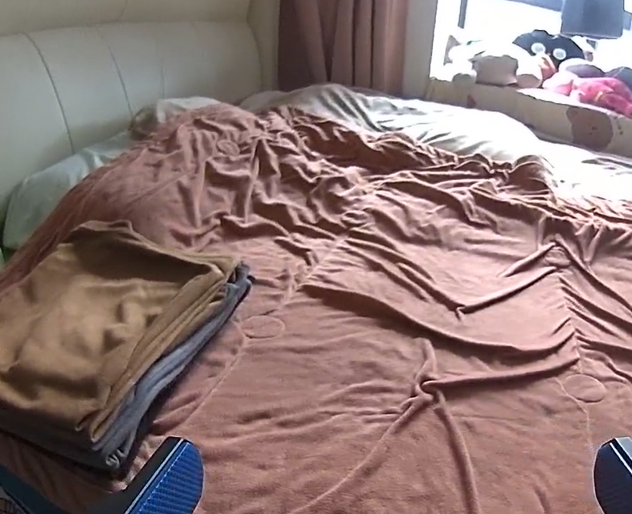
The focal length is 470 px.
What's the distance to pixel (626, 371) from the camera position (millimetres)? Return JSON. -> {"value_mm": 484}
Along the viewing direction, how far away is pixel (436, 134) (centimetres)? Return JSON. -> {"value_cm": 123.7}
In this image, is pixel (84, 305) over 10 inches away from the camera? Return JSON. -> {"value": true}
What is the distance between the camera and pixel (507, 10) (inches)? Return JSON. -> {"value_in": 84.5}
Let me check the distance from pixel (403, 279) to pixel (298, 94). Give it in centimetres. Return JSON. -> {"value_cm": 91.5}
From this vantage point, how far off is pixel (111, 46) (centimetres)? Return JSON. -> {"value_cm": 100.6}
